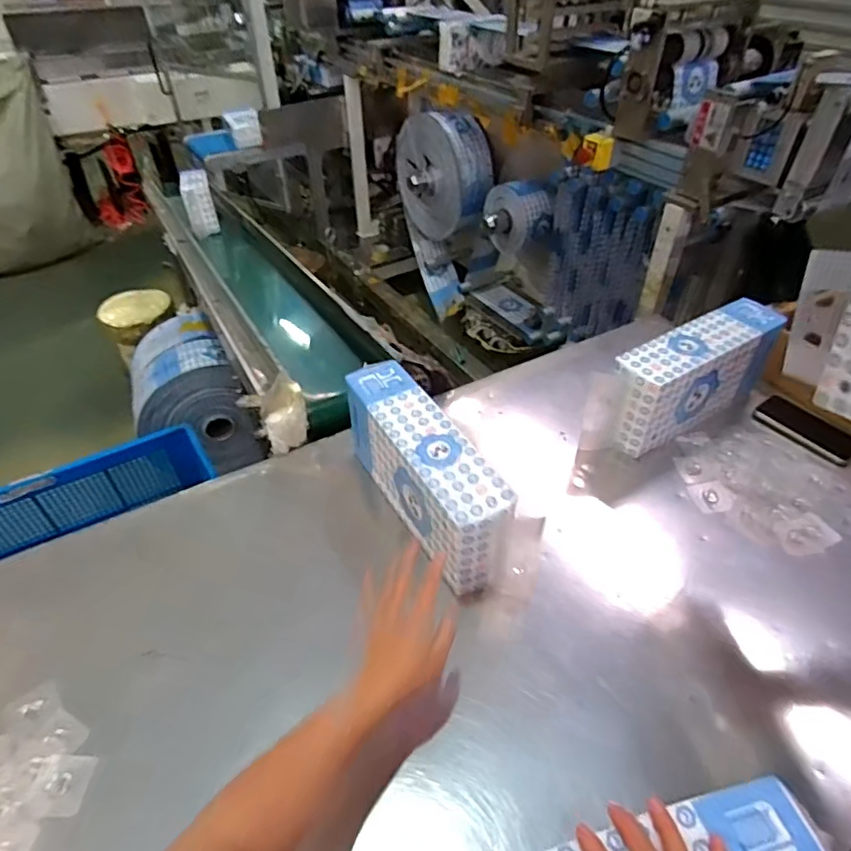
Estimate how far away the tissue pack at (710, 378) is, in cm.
96.0
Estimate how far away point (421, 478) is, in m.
0.753
